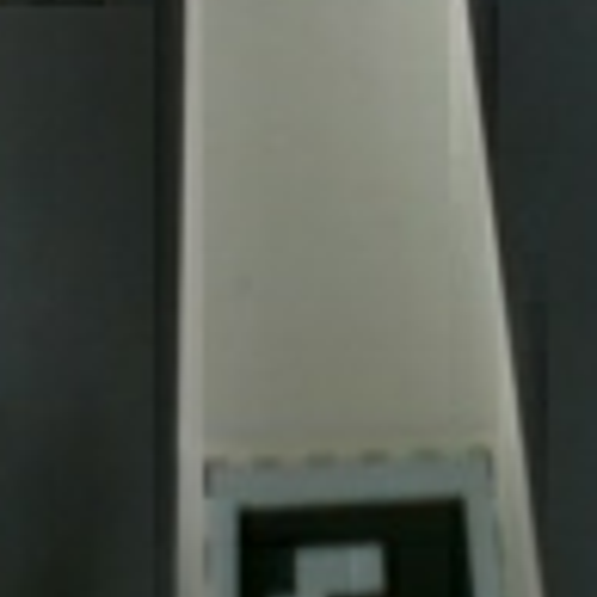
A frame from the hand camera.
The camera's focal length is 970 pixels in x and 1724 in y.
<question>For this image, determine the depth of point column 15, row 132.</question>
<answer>11.6 inches</answer>
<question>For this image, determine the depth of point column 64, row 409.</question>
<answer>13.8 inches</answer>
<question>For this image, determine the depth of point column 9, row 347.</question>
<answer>13.2 inches</answer>
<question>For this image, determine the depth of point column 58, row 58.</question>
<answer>11.1 inches</answer>
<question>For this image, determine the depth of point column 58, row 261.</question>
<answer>12.5 inches</answer>
